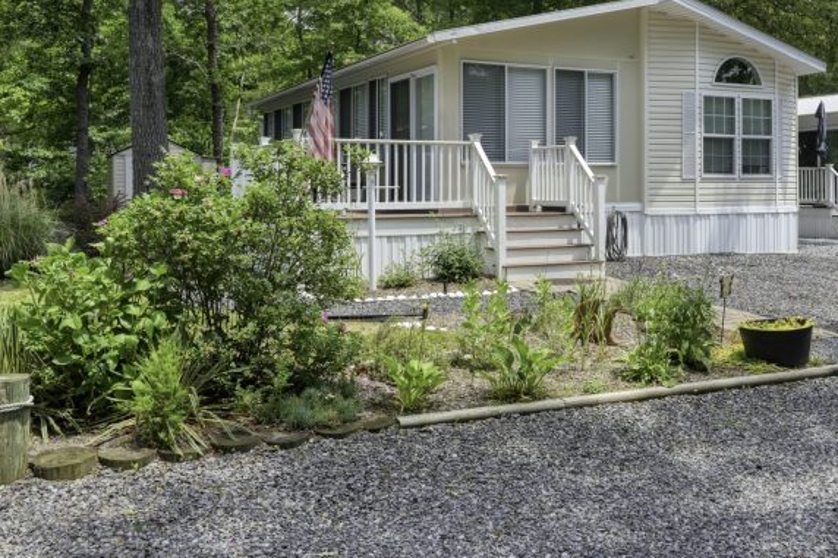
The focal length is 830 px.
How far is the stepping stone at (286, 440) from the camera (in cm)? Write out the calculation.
Edges: (262, 438), (310, 437)
Physical size ≈ 25.2 cm
Apparent size = √((310 − 262)² + (438 − 437)²) = 48 px
Depth = focal length × physical size / apparent size = 830 × 25.2 / 48 = 435.8 cm
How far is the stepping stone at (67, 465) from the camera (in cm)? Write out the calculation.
Edges: (29, 465), (97, 461)
Physical size ≈ 32.1 cm
Apparent size = √((97 − 29)² + (465 − 461)²) = 68 px
Depth = focal length × physical size / apparent size = 830 × 32.1 / 68 = 391.8 cm
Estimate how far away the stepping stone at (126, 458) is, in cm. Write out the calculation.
Edges: (97, 454), (155, 458)
Physical size ≈ 27.8 cm
Apparent size = √((155 − 97)² + (458 − 454)²) = 58 px
Depth = focal length × physical size / apparent size = 830 × 27.8 / 58 = 397.8 cm
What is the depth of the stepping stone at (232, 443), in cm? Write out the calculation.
Edges: (210, 443), (261, 439)
Physical size ≈ 26.0 cm
Apparent size = √((261 − 210)² + (443 − 439)²) = 51 px
Depth = focal length × physical size / apparent size = 830 × 26.0 / 51 = 423.1 cm
